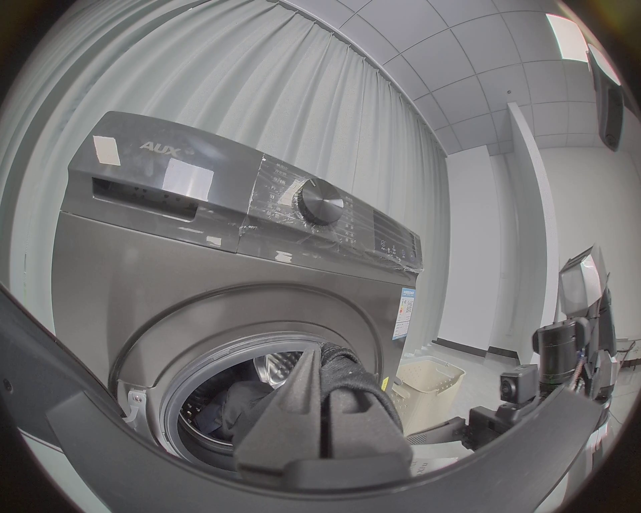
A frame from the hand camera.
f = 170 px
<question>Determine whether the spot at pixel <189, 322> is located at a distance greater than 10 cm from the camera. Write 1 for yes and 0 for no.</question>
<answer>1</answer>
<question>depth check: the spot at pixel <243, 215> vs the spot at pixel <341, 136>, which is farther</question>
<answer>The spot at pixel <341, 136>, I'd say.</answer>
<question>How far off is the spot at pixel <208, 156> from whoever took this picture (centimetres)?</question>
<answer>Estimated at 14.6 cm.</answer>
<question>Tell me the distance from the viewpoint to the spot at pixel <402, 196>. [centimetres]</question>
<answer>Estimated at 127.9 cm.</answer>
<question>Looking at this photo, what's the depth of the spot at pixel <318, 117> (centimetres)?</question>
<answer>Somewhere near 86.6 cm.</answer>
